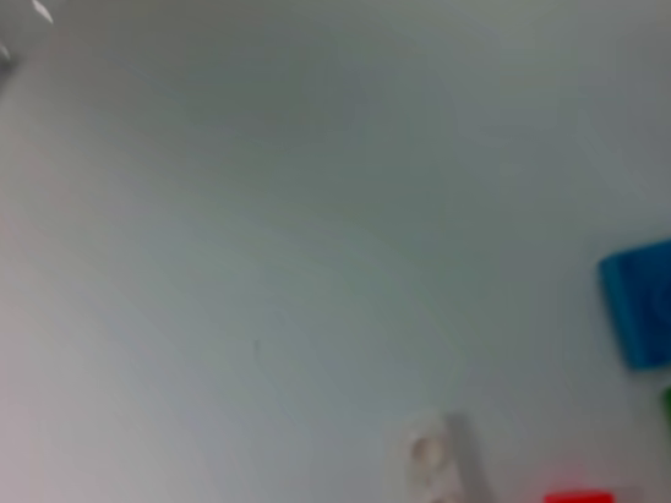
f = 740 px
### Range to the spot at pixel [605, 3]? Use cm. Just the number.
21.9

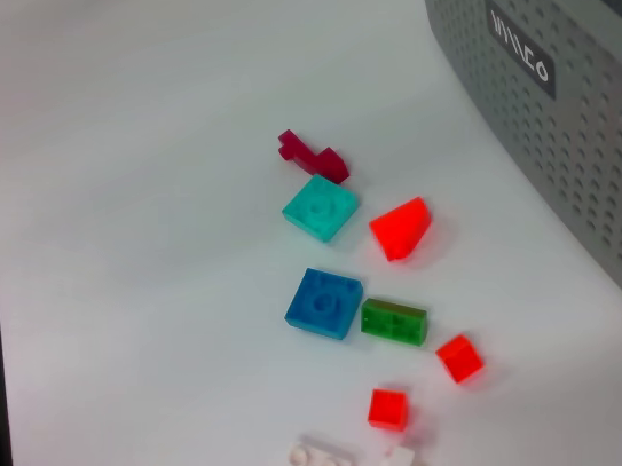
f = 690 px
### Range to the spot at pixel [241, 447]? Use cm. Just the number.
34.2

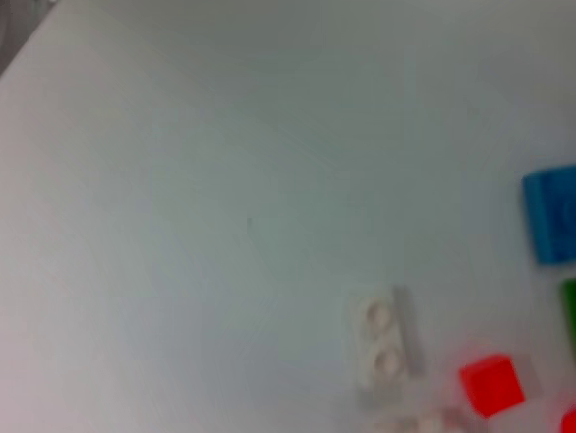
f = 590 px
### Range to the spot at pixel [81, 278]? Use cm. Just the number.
20.0

